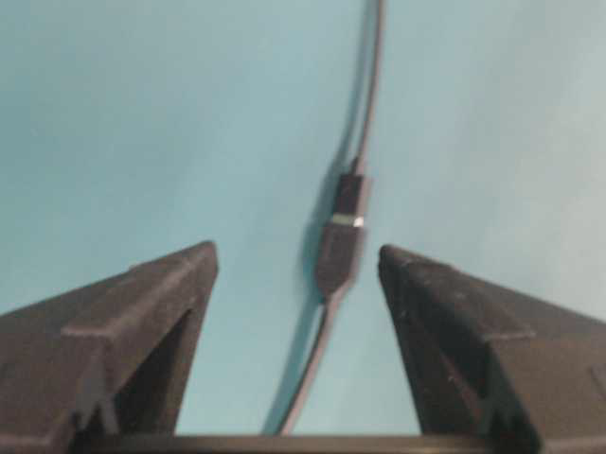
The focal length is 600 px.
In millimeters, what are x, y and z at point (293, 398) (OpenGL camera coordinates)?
(0, -77, -265)

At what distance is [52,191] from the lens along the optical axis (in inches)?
9.87

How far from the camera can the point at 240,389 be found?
26.1 cm

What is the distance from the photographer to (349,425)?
269 millimetres

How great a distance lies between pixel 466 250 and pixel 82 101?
0.187 meters

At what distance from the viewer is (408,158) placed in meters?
0.286

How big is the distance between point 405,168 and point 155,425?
200 mm

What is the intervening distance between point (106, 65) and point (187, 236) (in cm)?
8.1

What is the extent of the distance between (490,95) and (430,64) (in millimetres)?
34

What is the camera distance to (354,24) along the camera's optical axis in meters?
0.285

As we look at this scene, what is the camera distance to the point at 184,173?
26.3 centimetres

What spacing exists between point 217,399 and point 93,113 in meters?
0.133

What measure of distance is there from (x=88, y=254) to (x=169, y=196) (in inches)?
1.65

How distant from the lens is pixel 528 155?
29.8 centimetres

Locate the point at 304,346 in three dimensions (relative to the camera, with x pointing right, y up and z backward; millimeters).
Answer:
(5, -55, -269)

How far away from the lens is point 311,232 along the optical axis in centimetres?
27.4

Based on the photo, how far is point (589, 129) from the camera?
306 mm

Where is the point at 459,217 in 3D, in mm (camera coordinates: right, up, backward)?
(80, 3, -289)
